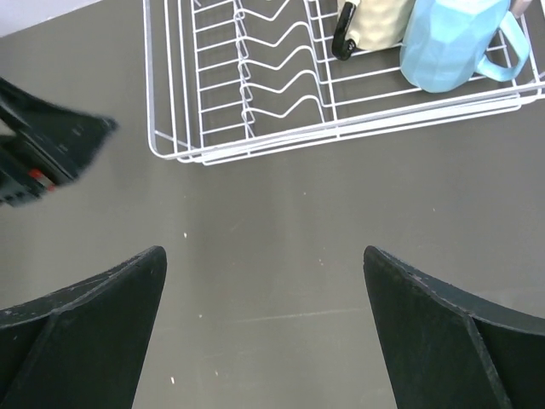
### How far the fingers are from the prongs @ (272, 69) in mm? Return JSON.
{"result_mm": 359}

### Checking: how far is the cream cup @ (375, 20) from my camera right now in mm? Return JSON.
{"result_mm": 346}

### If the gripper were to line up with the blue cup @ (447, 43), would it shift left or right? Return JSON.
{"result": "right"}

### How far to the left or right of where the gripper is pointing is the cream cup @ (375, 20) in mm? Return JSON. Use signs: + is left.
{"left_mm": -112}

